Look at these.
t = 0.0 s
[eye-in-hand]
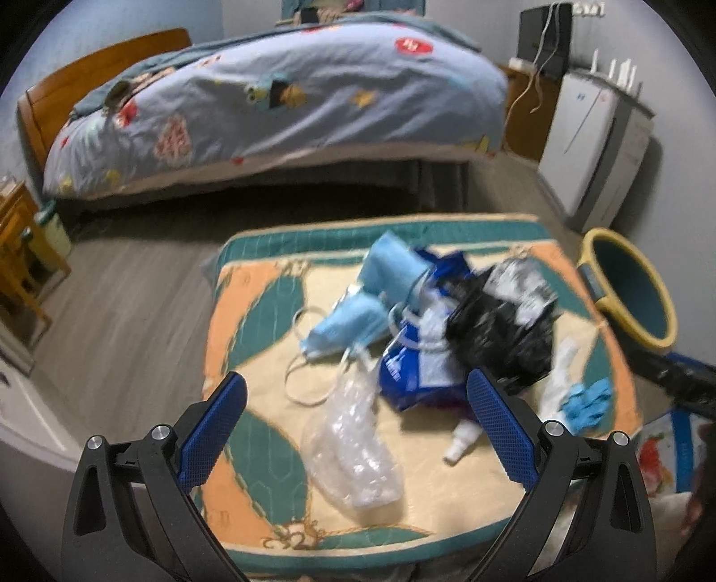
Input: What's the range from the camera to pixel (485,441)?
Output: 208 mm
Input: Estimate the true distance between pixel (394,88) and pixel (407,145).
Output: 121 mm
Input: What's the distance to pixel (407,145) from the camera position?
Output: 457 mm
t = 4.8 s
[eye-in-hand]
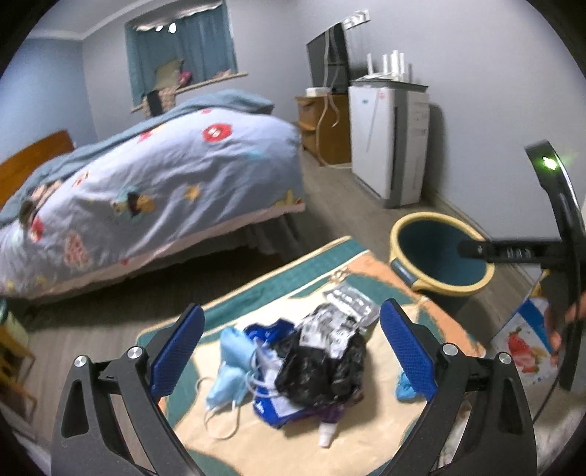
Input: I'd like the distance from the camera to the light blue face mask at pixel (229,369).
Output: 266 mm
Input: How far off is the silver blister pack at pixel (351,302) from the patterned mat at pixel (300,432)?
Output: 224 mm
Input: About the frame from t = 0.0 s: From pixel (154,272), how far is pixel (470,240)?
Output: 820 mm
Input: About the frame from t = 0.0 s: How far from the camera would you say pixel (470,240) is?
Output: 372 mm
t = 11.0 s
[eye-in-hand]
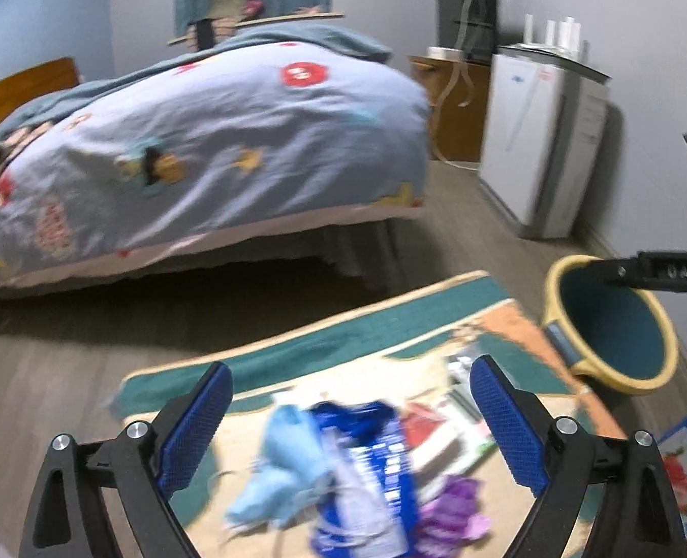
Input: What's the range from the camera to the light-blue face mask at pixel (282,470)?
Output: 211 mm
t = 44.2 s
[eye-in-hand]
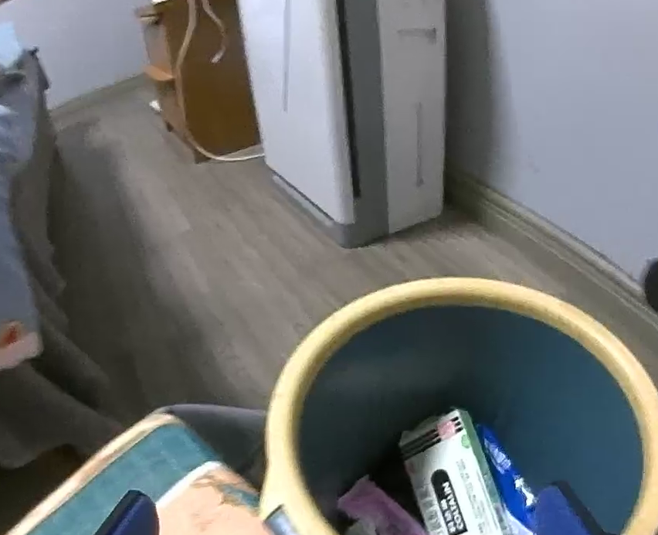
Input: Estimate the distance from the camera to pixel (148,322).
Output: 785 mm
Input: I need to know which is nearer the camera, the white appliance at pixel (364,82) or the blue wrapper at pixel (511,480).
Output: the blue wrapper
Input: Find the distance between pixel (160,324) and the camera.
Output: 777 mm
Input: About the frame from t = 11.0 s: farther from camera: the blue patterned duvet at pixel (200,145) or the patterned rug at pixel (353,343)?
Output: the blue patterned duvet
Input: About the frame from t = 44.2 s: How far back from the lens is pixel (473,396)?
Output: 414 mm
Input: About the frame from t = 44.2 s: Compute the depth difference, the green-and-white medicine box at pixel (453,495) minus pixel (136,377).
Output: -309 mm
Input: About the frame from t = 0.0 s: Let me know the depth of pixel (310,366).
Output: 258 mm
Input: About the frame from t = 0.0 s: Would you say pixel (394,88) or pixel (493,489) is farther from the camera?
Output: pixel (394,88)
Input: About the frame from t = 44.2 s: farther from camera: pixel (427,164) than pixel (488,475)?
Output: yes
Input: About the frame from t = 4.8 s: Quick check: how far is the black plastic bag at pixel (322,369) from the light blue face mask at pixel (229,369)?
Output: 132 mm
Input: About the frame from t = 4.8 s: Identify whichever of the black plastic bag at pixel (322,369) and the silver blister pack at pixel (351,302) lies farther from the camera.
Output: the silver blister pack
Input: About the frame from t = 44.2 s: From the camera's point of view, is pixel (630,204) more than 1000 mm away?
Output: no
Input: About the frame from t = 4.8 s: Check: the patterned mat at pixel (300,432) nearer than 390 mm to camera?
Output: yes
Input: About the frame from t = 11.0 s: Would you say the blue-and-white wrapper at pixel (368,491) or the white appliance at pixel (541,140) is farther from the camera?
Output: the white appliance
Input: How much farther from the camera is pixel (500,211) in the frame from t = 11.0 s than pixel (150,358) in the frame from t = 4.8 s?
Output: 944 mm
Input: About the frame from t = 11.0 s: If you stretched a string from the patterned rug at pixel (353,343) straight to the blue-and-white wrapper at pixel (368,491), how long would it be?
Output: 189 mm
